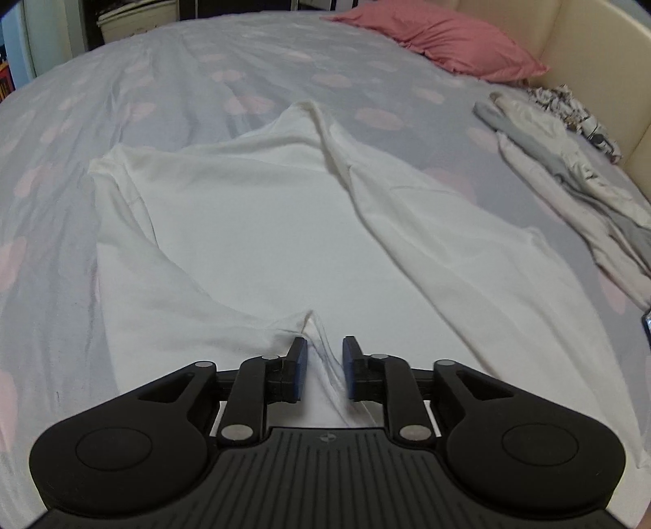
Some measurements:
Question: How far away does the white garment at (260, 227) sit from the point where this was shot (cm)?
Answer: 24.2 centimeters

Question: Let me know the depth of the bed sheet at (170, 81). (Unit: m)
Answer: 0.412 meters

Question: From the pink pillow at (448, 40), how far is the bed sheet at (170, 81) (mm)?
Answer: 757 millimeters

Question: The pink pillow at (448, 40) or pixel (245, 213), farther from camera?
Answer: The pink pillow at (448, 40)

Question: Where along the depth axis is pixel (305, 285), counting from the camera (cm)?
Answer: 21.8 centimeters

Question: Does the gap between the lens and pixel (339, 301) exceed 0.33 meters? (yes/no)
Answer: No

